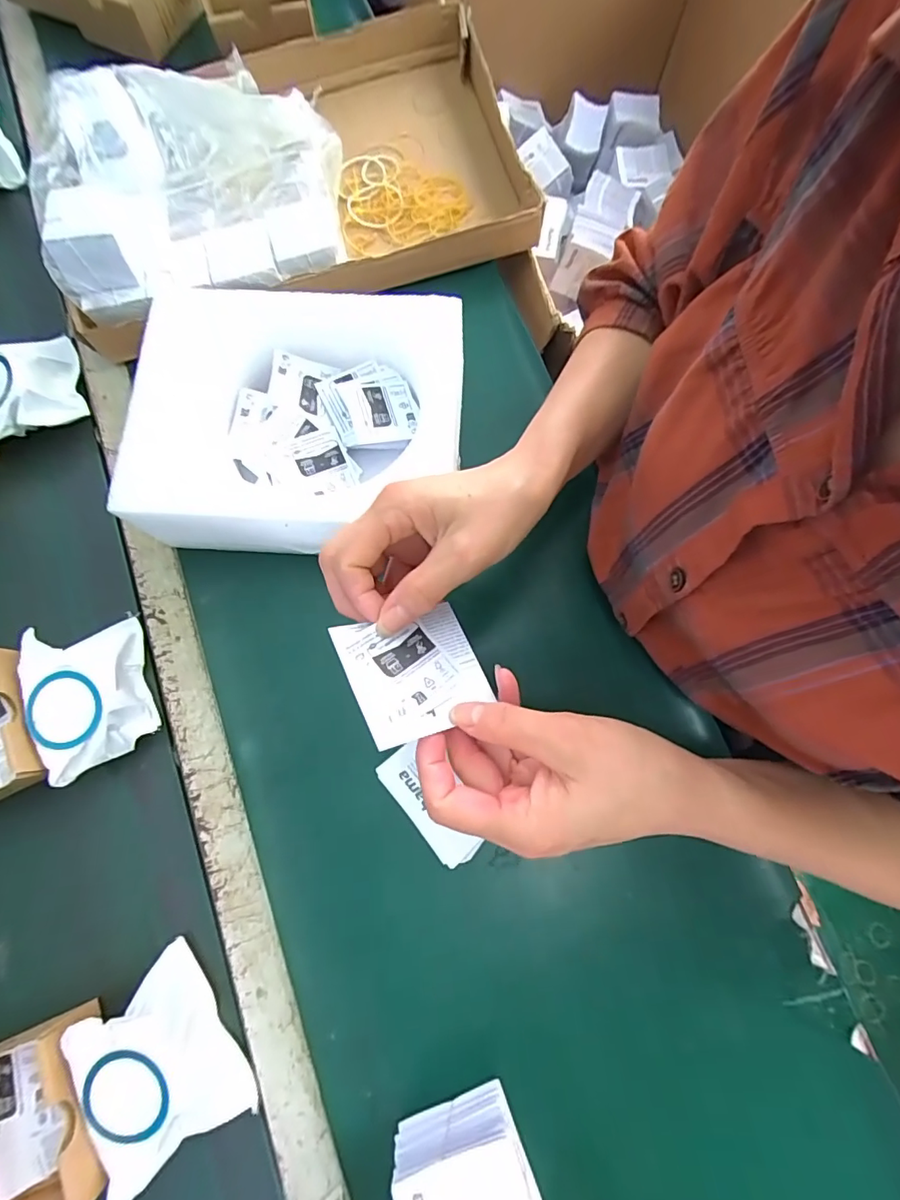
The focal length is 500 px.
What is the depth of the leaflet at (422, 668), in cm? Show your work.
Endpoints: (355, 624), (405, 745)
Real span ~ 7.0 cm
Apparent span = sqrt((405 - 355)**2 + (745 - 624)**2) = 131 px
Distance = focal length * real span / apparent span = 500 * 7.0 / 131 = 26.7 cm
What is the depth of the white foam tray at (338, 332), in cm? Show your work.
Endpoints: (124, 423), (459, 421)
Real span ~ 26.3 cm
Apparent span = sqrt((459 - 124)**2 + (423 - 421)**2) = 335 px
Distance = focal length * real span / apparent span = 500 * 26.3 / 335 = 39.3 cm
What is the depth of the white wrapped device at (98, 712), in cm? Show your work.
Endpoints: (29, 629), (61, 788)
Real span ~ 12.1 cm
Apparent span = sqrt((61 - 29)**2 + (788 - 629)**2) = 162 px
Distance = focal length * real span / apparent span = 500 * 12.1 / 162 = 37.3 cm
